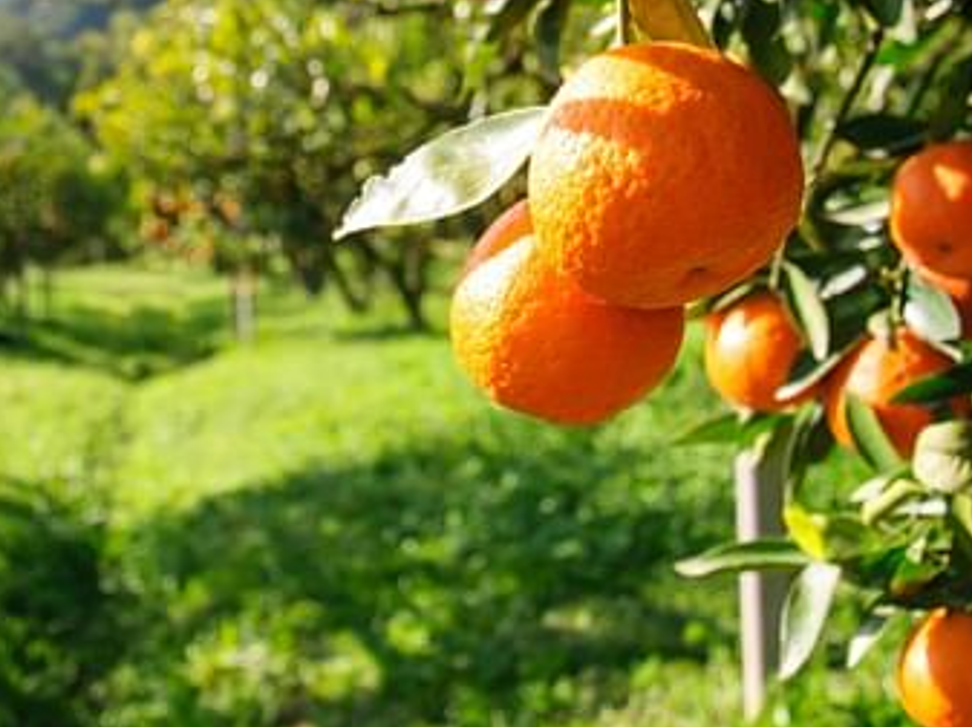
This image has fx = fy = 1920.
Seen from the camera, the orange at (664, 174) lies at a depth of 46.1 centimetres.
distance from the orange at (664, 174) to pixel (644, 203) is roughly 0.9 centimetres
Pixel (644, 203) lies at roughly 46.3 centimetres from the camera.
